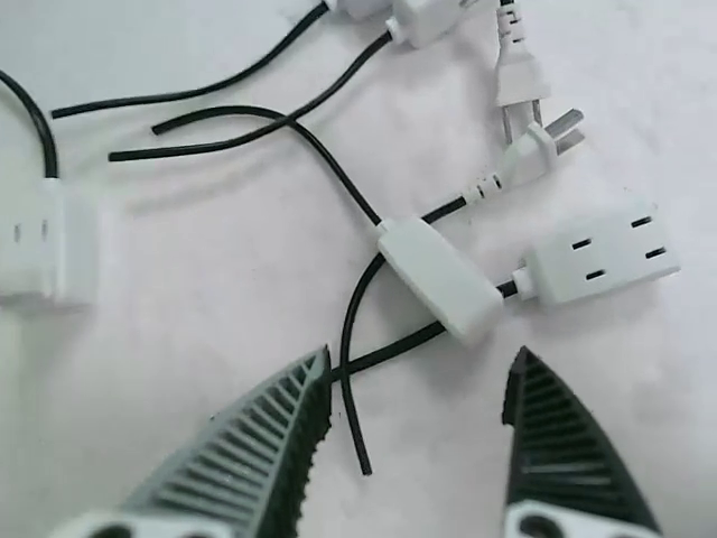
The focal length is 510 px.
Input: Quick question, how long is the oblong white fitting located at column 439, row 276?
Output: That's around 5.4 cm.
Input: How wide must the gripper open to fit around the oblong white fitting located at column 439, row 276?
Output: I'd estimate 2.3 cm.
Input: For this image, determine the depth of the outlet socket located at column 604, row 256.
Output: Its depth is about 18.4 cm.
